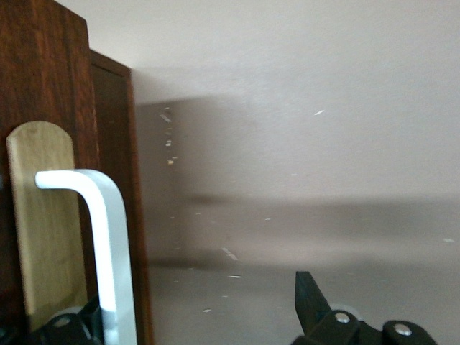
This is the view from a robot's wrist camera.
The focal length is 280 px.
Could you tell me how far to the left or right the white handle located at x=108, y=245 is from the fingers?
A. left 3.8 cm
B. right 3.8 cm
A. left 3.8 cm

